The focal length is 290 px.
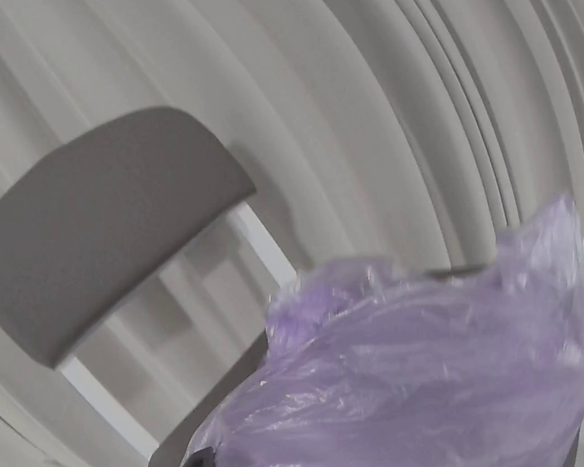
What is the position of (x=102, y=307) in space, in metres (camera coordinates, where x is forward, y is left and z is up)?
(0.270, 0.211, -0.077)

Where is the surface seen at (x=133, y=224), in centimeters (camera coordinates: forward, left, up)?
(32.2, 19.1, 1.8)

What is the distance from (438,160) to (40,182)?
0.707 m

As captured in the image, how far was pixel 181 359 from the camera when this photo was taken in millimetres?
534

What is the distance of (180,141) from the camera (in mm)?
403

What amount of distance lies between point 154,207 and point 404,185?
0.466m

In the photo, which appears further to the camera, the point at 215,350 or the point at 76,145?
the point at 215,350

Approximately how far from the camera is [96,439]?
0.507 meters

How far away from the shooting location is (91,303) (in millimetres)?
261

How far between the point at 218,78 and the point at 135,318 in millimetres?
475

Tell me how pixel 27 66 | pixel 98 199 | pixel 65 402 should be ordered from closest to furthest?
pixel 98 199
pixel 27 66
pixel 65 402

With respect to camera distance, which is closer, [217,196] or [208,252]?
[217,196]

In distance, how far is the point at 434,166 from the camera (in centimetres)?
63.5

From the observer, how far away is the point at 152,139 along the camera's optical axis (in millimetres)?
378

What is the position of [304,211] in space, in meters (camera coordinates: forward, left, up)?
(0.559, -0.024, 0.041)

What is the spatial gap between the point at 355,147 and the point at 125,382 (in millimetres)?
706

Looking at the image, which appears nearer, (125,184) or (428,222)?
(125,184)

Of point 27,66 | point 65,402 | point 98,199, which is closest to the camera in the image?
point 98,199

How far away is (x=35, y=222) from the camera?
0.246 metres

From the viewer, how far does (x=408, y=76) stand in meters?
0.561

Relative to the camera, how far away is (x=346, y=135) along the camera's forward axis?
57.2 cm

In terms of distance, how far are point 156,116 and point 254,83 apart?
17.7 cm

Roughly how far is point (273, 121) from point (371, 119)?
188 millimetres
